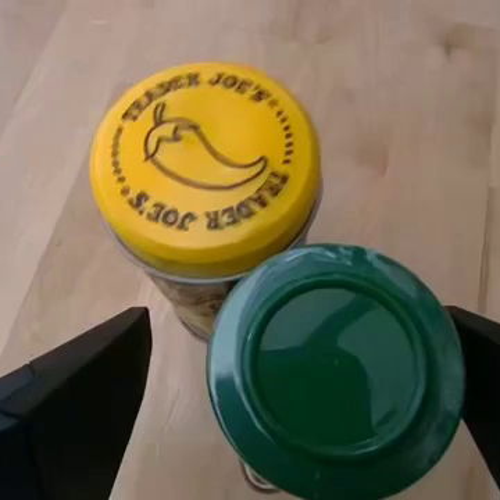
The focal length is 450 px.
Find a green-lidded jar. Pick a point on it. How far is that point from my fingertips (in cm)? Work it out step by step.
Where the fingertips would meet: at (289, 333), depth ~ 11.0 cm
Green-lidded jar: at (335, 361), depth ~ 7.6 cm
Forward = object depth - fingertip depth = 7.6 - 11.0 = -3.4 cm
Right of the fingertips ~ 0.5 cm
Down from the fingertips ~ -0.1 cm
Straight-line distance = sqrt(forward**2 + right**2 + down**2) = sqrt((-3.4)**2 + 0.5**2 + (-0.1)**2) = 3.4 cm
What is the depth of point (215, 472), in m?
0.167
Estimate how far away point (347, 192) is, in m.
0.206
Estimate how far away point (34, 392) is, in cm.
6.5
